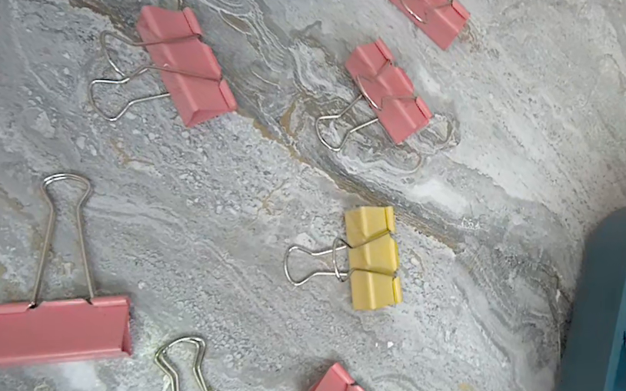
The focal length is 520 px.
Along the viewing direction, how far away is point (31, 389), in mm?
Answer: About 271 mm
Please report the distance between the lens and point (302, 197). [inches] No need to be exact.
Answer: About 11 in
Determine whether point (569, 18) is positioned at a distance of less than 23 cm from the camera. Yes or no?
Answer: No
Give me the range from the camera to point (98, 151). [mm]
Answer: About 284 mm
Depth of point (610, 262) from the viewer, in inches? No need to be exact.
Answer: About 10 in
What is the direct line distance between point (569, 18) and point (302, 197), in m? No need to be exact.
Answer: About 0.20 m
